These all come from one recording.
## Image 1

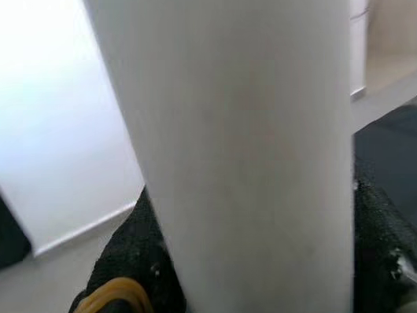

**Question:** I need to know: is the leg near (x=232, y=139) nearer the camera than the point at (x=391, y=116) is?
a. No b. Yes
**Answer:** b

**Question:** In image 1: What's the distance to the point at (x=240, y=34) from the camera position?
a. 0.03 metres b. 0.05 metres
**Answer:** b

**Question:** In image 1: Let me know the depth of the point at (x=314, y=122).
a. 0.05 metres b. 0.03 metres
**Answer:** a

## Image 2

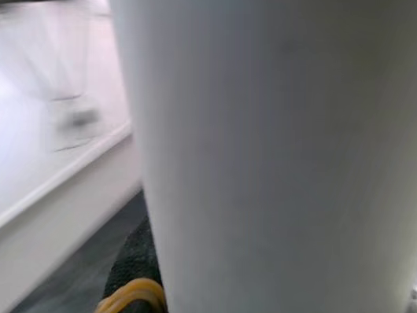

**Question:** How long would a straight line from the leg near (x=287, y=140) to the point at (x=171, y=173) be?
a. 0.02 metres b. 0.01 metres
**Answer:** a

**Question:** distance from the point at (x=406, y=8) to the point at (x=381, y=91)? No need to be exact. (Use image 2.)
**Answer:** 0.01 metres

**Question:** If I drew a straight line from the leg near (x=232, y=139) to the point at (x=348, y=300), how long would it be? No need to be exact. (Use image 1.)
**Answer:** 0.04 metres

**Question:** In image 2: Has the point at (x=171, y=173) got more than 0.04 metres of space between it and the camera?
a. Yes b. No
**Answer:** a

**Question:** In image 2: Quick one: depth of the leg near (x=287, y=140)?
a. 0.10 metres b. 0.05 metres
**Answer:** b

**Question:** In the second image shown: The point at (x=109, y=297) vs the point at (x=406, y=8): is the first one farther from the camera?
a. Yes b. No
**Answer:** a

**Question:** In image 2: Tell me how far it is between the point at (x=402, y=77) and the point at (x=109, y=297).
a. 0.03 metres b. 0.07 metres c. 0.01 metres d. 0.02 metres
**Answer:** b

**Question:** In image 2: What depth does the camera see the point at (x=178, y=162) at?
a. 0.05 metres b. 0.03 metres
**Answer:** a

